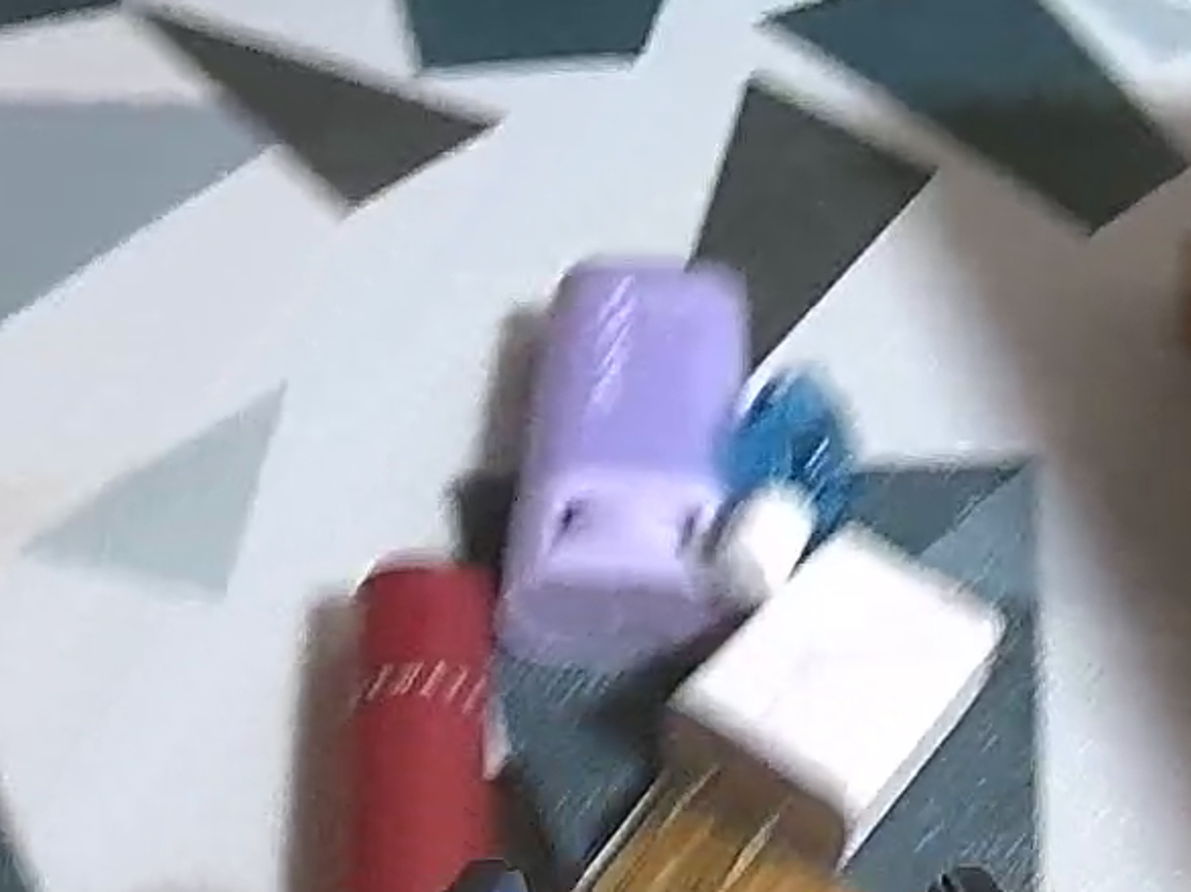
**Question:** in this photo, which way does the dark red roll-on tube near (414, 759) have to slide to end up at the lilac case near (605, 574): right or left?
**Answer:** right

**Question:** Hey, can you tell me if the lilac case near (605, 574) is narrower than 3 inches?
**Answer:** Yep.

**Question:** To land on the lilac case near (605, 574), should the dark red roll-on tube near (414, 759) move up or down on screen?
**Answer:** up

